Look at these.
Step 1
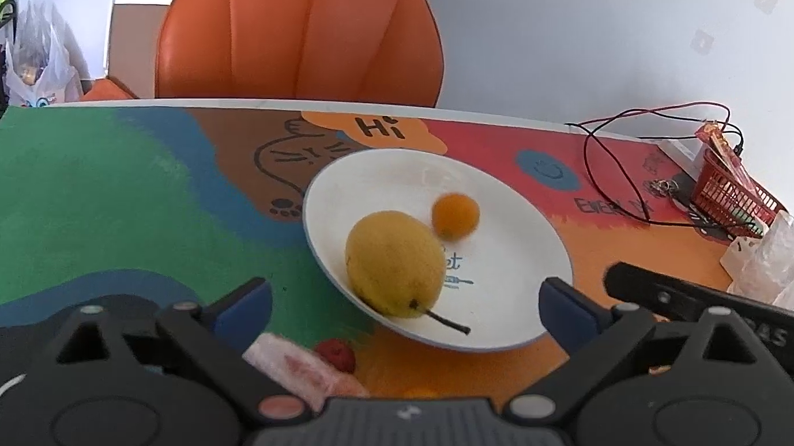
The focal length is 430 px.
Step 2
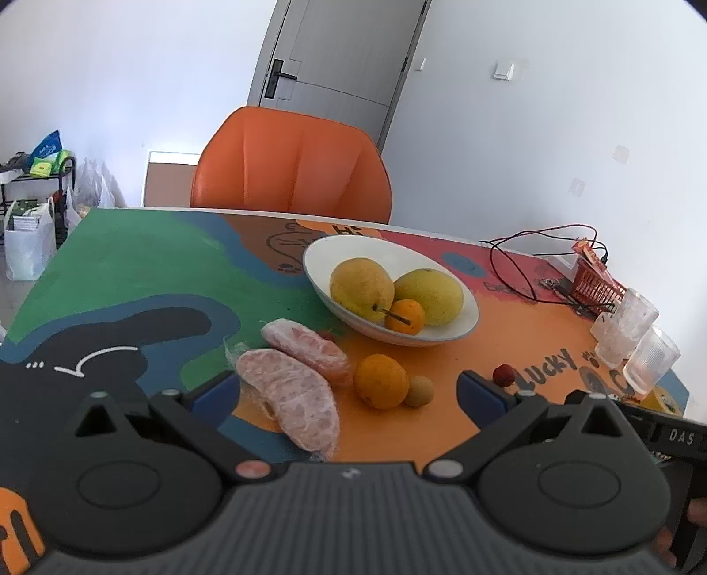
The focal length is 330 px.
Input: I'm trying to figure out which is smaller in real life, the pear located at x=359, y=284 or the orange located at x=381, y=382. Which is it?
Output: the orange
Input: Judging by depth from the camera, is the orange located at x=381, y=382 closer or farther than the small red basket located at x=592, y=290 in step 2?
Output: closer
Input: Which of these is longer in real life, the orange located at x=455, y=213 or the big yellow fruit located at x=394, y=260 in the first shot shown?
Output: the big yellow fruit
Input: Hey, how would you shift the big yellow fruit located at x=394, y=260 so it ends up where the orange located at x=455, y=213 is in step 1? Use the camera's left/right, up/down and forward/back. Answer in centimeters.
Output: right 4.5cm, up 1.8cm, forward 9.8cm
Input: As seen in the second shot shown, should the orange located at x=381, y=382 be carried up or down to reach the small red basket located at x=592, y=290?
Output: up
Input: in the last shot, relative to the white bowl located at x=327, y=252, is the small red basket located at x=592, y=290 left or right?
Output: right
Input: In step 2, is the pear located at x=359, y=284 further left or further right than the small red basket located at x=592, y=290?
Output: left
